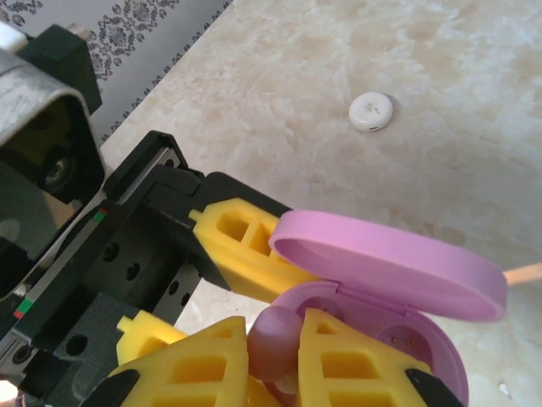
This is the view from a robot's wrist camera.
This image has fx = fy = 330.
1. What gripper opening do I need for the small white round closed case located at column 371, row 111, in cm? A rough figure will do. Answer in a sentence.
Side to side, the width of the small white round closed case located at column 371, row 111 is about 5 cm.
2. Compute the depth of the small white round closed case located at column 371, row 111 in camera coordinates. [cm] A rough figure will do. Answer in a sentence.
The small white round closed case located at column 371, row 111 has a depth from the camera of 38 cm.
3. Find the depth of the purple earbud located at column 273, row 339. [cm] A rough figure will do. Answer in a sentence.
The purple earbud located at column 273, row 339 appears at a camera distance of 8 cm.
